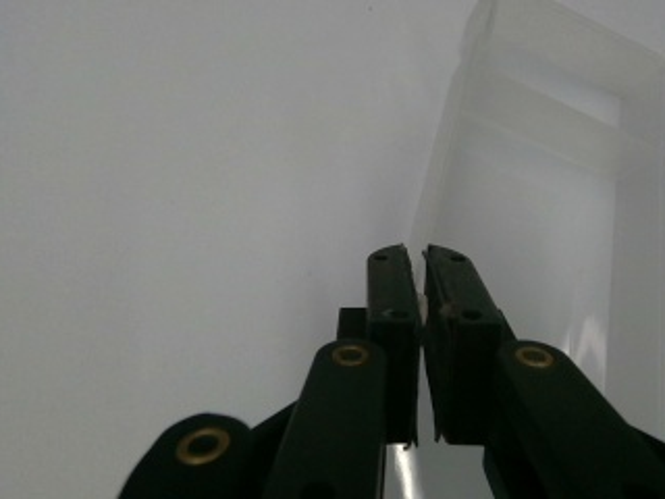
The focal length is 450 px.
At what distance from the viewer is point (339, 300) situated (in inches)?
5.30

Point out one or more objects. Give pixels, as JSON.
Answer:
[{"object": "clear box", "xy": [555, 156]}]

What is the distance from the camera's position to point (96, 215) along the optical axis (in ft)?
0.469

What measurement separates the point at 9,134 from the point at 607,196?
0.663 feet

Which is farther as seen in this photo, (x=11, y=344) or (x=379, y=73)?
(x=379, y=73)

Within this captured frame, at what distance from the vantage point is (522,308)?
12.1 centimetres

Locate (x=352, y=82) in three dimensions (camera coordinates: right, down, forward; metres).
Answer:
(0.008, -0.062, 0.167)

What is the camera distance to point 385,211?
14.7cm

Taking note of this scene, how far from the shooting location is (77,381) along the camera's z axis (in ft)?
0.408

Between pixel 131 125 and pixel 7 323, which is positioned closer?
pixel 7 323

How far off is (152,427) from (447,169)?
0.380 ft

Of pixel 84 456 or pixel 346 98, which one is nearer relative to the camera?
pixel 84 456

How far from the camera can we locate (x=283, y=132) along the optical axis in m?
0.157

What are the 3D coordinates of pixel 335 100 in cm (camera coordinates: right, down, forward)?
(0.1, -5.4, 16.3)

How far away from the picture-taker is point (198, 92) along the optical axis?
16.2cm

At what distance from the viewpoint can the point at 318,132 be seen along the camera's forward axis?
0.158 metres

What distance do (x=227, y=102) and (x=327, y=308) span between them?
0.082 meters

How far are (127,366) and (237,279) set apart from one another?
37 mm
